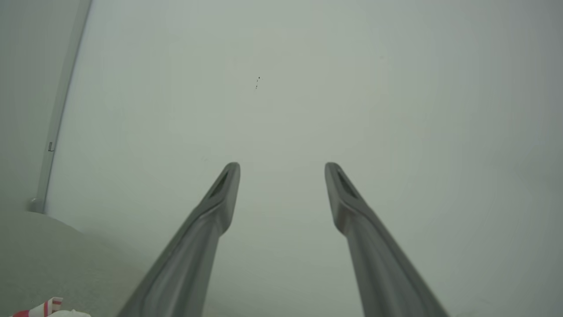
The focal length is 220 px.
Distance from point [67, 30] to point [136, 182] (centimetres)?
62.2

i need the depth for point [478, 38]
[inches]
18.5

